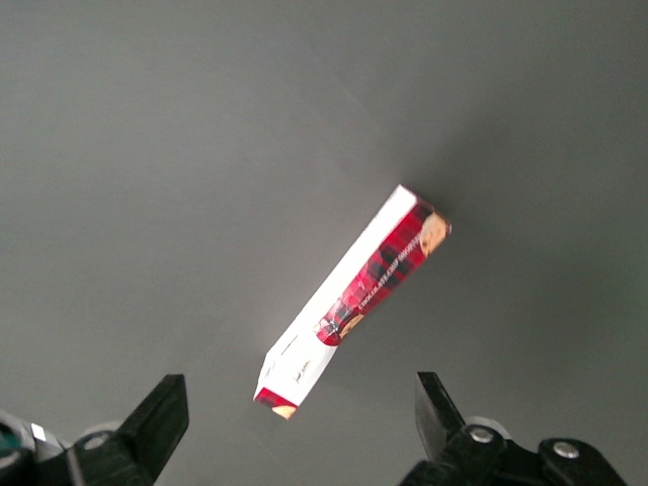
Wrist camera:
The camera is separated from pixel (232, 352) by 0.476 meters.
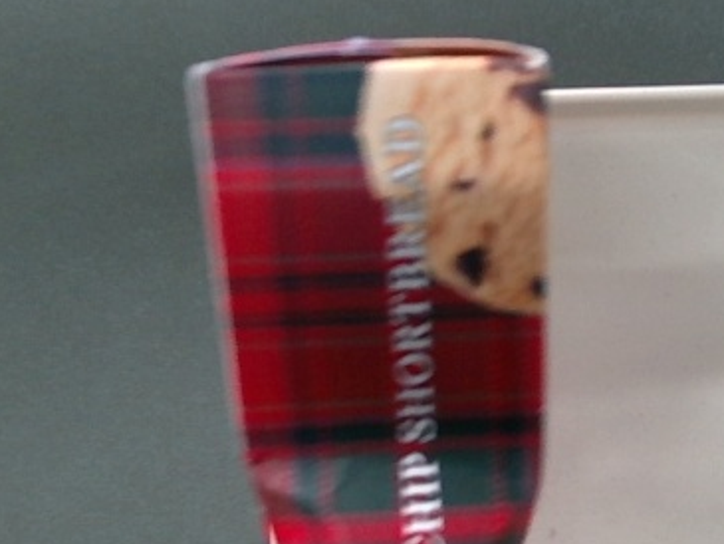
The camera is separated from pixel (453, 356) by 0.091 meters.
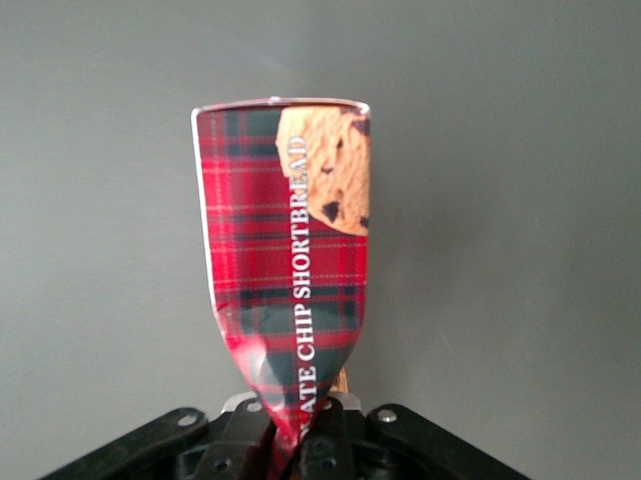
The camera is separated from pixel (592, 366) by 0.262 meters.
